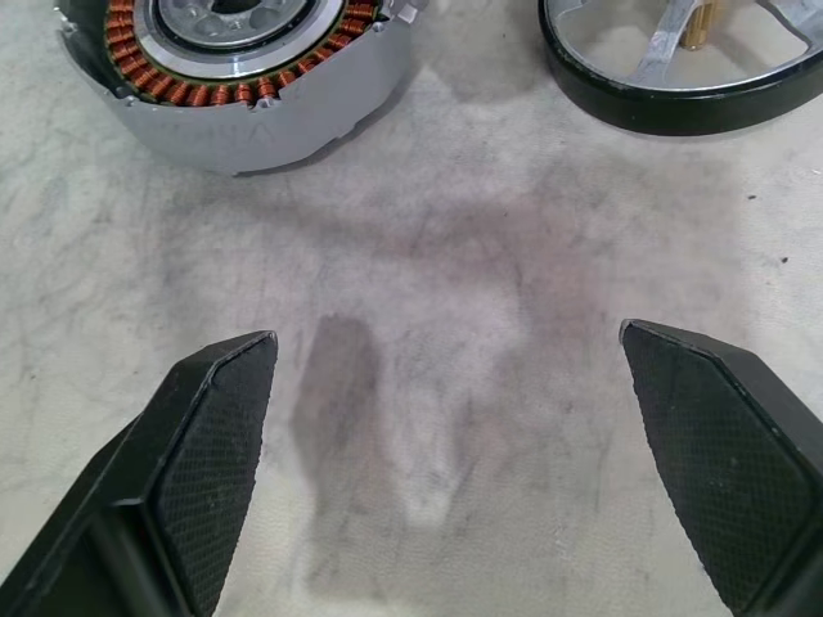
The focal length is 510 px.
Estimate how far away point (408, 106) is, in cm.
15.3
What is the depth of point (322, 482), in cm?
11.8
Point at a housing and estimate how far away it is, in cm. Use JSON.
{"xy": [246, 77], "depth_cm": 12.6}
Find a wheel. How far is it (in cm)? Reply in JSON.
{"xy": [682, 77], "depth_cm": 14.5}
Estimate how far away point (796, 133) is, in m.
0.134
